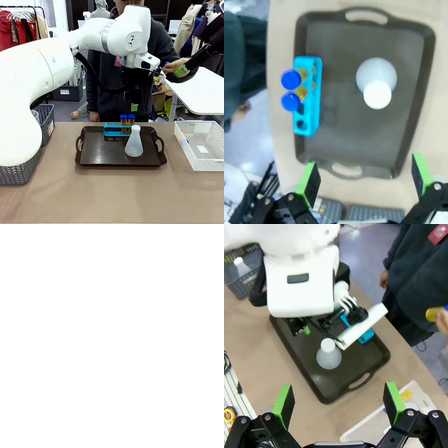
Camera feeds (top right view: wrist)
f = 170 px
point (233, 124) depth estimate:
174.9 cm
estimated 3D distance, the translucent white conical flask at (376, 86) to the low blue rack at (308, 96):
16.1 cm
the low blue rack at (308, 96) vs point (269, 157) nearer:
the low blue rack at (308, 96)
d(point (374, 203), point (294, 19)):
58.8 cm
